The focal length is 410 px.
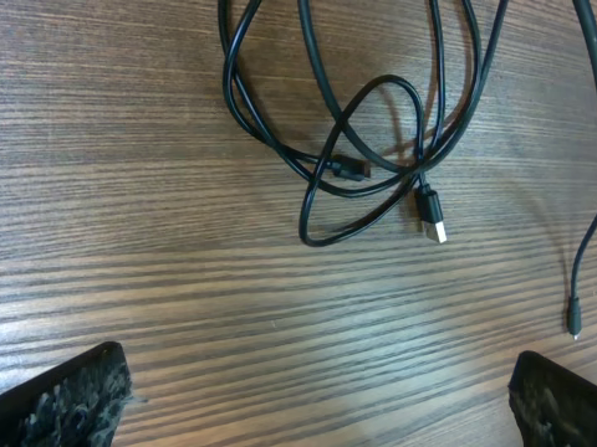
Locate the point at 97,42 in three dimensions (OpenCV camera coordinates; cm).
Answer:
(-7.0, -6.3, 14.5)

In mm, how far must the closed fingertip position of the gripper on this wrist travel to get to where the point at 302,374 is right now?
132

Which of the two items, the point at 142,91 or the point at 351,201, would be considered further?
the point at 351,201

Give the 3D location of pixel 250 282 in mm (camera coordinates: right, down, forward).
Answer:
(-22, 28, 192)

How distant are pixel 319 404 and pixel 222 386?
6.1cm

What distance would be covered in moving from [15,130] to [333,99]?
0.121m

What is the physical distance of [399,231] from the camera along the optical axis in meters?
0.219

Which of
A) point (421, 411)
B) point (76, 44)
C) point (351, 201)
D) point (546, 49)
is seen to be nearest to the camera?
point (76, 44)

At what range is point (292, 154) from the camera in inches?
7.17

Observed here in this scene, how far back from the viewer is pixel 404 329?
24.0 cm

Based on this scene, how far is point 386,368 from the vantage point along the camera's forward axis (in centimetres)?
24.3

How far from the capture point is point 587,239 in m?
0.289

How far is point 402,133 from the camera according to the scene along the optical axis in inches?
7.99

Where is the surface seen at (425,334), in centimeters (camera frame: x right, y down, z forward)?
(8.1, 7.0, 24.9)

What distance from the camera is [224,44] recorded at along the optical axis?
159mm

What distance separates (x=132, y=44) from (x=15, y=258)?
89 millimetres

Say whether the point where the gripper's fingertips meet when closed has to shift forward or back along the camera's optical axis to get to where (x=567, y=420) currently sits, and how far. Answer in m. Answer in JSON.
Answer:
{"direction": "back", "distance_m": 0.024}

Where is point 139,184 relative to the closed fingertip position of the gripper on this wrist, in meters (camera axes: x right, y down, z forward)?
(-0.067, -0.049, 0.067)

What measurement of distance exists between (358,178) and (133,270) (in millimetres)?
110

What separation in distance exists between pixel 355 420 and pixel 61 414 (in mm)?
205

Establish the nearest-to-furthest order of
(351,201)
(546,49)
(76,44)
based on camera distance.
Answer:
(76,44)
(351,201)
(546,49)

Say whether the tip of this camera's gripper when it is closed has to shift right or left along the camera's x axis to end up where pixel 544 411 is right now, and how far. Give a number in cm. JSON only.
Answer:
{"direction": "right", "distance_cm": 4.5}

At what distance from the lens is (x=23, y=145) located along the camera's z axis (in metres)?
0.144

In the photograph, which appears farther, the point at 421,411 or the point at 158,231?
the point at 421,411

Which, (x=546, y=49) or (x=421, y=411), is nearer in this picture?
(x=546, y=49)

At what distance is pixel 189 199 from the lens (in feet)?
0.560

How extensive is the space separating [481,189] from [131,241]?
0.193 metres
